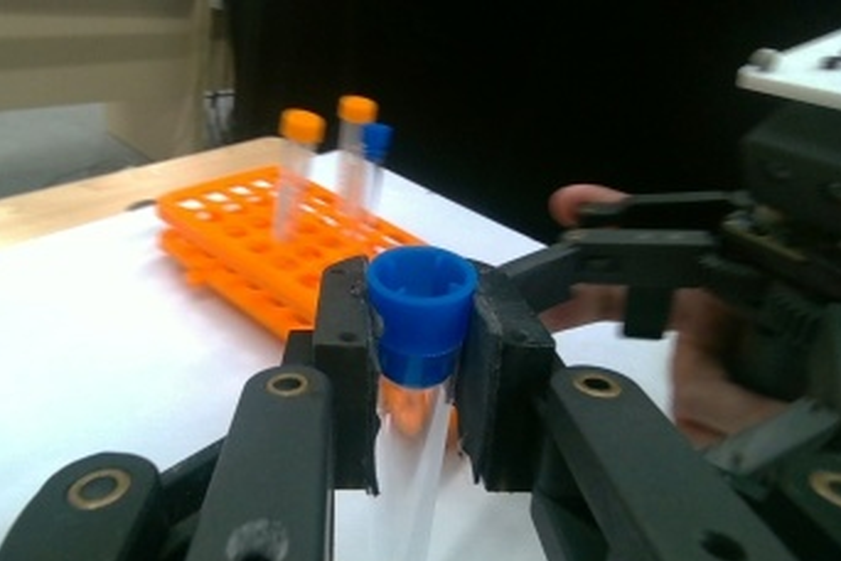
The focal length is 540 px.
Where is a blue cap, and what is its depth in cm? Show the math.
Location: (421, 276)
Edge pixels: (421, 247), (421, 387)
Span in pixels = 387 - 247 = 140 px
Real span ≈ 2.8 cm
Depth = focal length × real span / span in pixels = 540 × 2.8 / 140 = 10.8 cm
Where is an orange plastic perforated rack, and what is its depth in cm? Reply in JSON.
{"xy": [261, 271], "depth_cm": 31.7}
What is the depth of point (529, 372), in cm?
7.9
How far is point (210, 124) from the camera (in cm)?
184.4
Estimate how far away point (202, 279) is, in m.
0.35
